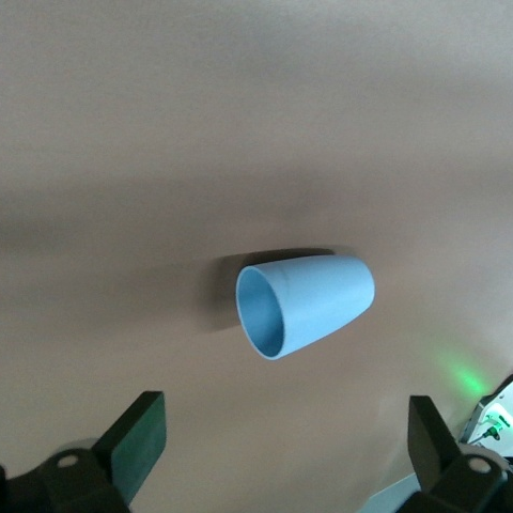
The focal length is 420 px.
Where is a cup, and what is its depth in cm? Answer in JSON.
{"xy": [294, 301], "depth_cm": 30.9}
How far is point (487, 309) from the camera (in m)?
0.66
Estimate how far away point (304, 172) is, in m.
0.33
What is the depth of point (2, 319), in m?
0.27
